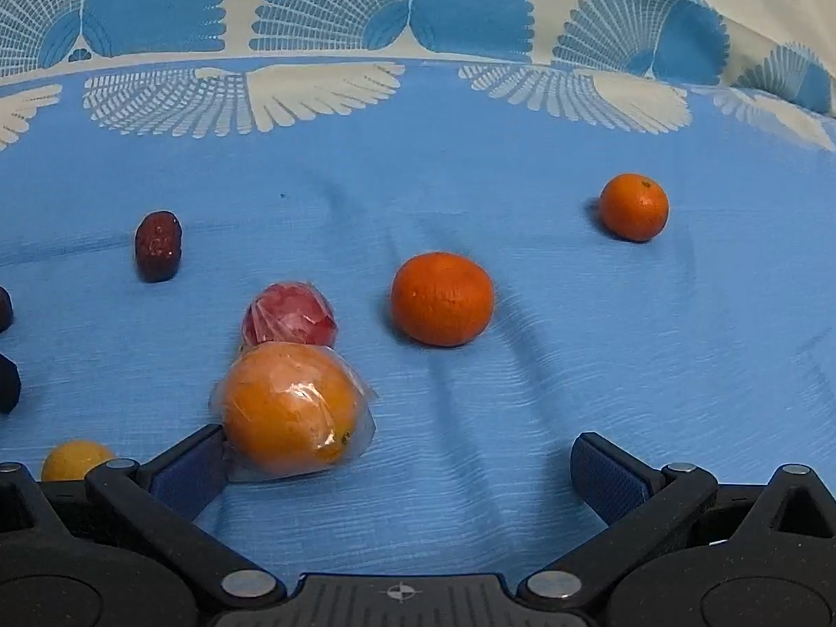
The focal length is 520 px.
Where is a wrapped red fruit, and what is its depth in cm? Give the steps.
Location: (290, 315)
Edges: (244, 316), (332, 313)
Apparent size = √((332 − 244)² + (316 − 313)²) = 88 px
True size ≈ 2.9 cm
Depth = focal length × true size ÷ apparent size = 520 × 2.9 ÷ 88 = 17.1 cm
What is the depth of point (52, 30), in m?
0.33
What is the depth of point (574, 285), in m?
0.21
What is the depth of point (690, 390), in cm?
17.3
